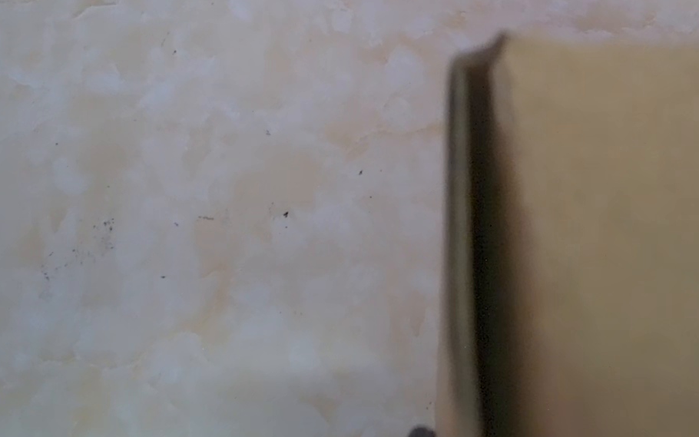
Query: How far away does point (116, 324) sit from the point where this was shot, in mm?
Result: ~304 mm
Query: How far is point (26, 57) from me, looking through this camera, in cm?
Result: ~35.2 cm
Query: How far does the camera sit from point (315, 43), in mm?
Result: ~329 mm
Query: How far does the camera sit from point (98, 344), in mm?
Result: ~303 mm
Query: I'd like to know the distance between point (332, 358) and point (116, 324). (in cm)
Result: ~11.5 cm
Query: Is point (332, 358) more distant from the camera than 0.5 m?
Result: No
